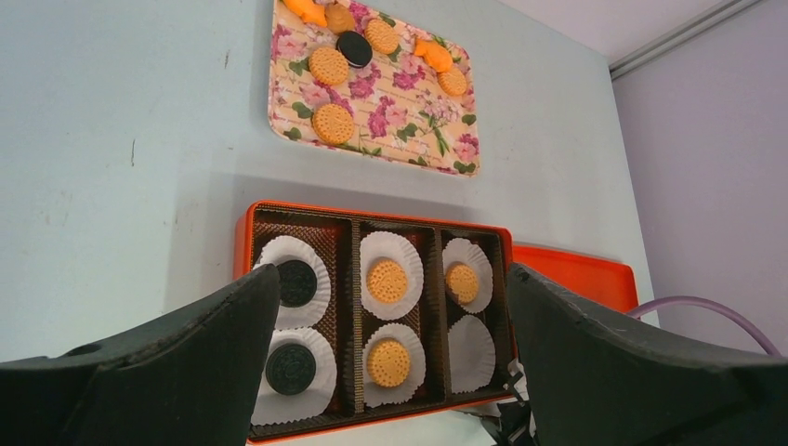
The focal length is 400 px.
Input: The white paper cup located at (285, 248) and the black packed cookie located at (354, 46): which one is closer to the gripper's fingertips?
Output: white paper cup
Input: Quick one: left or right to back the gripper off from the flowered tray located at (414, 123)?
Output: left
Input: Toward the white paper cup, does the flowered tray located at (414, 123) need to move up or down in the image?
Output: down
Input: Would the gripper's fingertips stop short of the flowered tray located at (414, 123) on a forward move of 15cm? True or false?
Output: True
